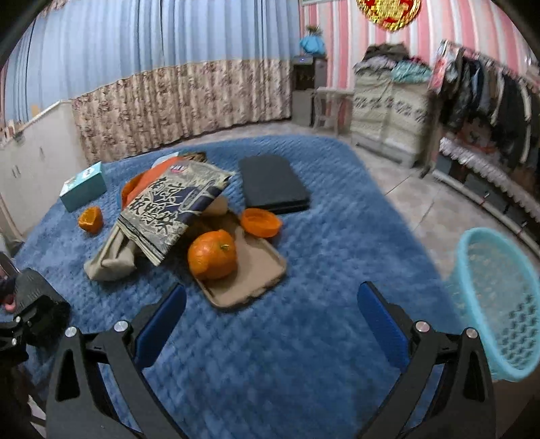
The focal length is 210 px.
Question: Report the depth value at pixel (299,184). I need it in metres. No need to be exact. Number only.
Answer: 0.27

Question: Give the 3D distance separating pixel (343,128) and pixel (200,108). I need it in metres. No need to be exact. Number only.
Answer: 1.74

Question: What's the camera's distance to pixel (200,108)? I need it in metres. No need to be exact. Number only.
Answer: 2.11

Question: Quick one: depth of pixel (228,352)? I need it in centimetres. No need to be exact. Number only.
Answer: 13

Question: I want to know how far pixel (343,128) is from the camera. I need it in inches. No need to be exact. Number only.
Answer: 90

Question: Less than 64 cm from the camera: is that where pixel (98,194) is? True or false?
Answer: True

